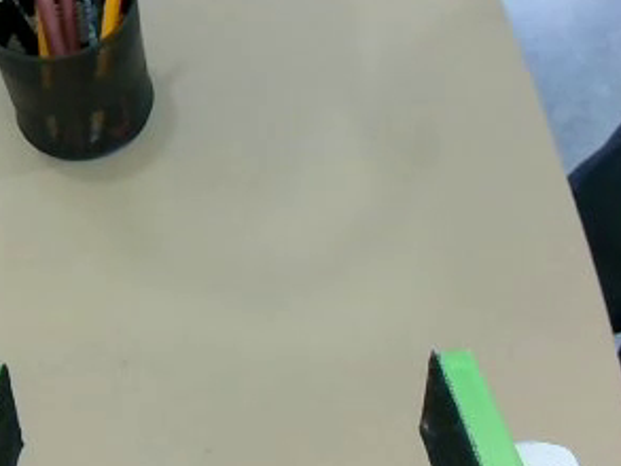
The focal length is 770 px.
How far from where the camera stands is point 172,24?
461 millimetres

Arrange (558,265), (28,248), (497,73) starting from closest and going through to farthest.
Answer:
(28,248) < (558,265) < (497,73)

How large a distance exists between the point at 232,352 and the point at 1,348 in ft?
0.389

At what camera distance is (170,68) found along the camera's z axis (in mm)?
447

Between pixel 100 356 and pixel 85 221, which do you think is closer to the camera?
pixel 100 356

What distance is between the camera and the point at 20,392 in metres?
0.361

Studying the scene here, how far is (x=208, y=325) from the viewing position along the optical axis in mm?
388

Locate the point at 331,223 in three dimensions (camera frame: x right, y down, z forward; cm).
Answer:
(1.2, -0.5, 41.9)

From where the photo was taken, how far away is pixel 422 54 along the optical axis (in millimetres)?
471

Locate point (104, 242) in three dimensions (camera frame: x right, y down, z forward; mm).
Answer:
(-109, 6, 400)

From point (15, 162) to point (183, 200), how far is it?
0.100 metres

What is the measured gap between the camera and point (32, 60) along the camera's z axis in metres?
0.335

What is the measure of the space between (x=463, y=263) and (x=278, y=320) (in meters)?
0.106

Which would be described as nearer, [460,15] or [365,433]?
[365,433]

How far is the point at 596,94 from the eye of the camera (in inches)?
65.78

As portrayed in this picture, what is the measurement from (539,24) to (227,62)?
146.4 centimetres

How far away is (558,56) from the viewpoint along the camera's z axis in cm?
169.9
